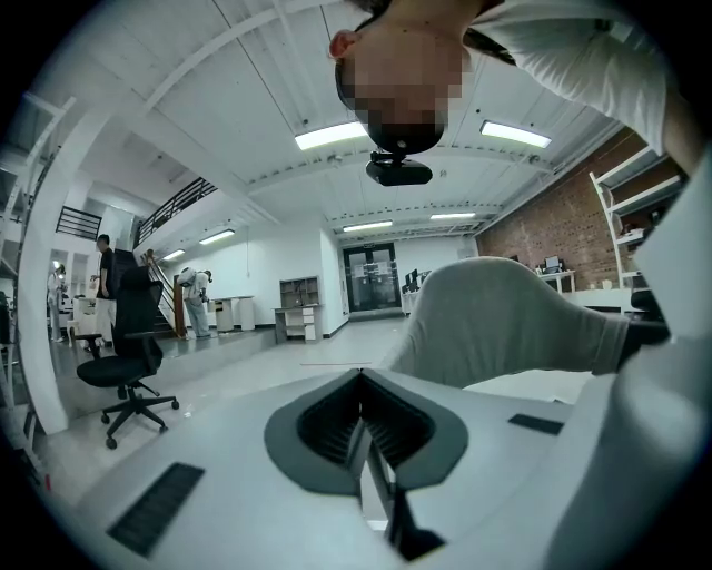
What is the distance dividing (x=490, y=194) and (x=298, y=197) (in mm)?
4466

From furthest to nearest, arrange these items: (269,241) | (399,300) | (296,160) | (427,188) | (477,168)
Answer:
(399,300) → (269,241) → (427,188) → (477,168) → (296,160)

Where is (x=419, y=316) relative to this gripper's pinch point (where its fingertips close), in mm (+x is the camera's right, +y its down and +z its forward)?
(109, 4, 188)

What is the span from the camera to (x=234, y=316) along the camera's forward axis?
11.102 ft

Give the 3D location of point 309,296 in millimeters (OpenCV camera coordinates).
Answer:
(-965, 215, 3305)

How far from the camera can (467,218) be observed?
4064 mm

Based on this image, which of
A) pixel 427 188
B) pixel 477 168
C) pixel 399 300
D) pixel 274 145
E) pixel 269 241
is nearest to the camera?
pixel 274 145

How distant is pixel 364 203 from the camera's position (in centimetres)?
359.2

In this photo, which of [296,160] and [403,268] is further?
[403,268]

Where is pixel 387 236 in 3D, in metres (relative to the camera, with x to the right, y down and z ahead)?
(0.856, -1.404, 4.568)

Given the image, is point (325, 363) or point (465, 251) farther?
point (465, 251)

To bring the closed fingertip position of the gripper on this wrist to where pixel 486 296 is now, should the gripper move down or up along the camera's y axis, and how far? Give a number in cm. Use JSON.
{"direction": "up", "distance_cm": 3.1}

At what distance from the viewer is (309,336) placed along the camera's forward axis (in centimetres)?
289.0

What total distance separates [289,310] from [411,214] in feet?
12.010

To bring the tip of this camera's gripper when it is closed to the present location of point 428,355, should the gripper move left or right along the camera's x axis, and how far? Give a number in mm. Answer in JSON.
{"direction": "right", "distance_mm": 120}

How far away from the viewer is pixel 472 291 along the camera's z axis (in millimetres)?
316

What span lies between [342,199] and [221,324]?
3.840 metres

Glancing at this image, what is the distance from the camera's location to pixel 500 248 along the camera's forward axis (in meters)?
3.864

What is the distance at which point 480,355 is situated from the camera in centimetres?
28.0

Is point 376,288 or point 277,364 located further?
point 376,288

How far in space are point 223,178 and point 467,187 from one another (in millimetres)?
4631

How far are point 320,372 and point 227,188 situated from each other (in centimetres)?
298.3

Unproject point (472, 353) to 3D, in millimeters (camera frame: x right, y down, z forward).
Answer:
(230, 135, 283)

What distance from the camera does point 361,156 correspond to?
2.106 m

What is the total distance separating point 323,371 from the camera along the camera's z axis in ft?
5.579

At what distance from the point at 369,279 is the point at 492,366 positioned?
4414 mm

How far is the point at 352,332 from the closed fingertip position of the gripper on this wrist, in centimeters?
372.1
